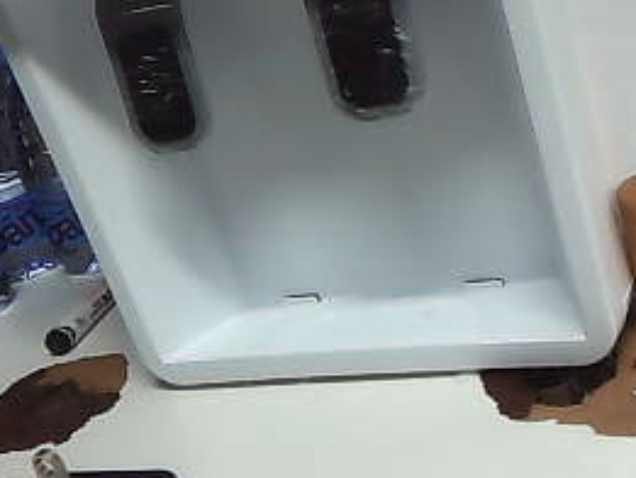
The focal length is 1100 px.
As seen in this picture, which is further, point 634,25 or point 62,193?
point 62,193

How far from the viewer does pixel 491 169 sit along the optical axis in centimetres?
47.9

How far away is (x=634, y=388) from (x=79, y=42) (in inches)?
11.23

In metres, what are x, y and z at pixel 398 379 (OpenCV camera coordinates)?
(0.036, 0.063, 0.497)

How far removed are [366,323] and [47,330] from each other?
0.281 metres

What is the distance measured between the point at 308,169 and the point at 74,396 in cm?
19.3

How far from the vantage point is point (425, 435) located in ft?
1.455

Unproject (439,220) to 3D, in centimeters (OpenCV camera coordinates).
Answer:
(5.6, -0.8, 50.6)

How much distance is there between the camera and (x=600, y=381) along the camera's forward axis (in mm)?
437

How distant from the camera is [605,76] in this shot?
1.467ft

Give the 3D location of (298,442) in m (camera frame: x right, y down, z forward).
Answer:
(-0.008, 0.088, 0.479)

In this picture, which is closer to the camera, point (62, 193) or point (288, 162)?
point (288, 162)

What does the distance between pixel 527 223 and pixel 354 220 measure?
86 millimetres

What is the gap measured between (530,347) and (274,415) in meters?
0.126

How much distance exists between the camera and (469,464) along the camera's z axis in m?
0.415

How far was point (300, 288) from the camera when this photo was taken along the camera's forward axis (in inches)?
22.24

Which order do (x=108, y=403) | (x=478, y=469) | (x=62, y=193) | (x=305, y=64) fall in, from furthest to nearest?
(x=62, y=193)
(x=108, y=403)
(x=305, y=64)
(x=478, y=469)

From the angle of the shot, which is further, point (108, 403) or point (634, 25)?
point (108, 403)

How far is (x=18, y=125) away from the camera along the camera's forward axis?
2.597ft

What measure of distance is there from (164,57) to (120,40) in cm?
2.0

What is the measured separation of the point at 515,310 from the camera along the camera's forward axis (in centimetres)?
47.1

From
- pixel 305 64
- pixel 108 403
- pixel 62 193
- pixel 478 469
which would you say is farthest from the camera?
pixel 62 193

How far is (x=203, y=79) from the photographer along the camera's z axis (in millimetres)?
513
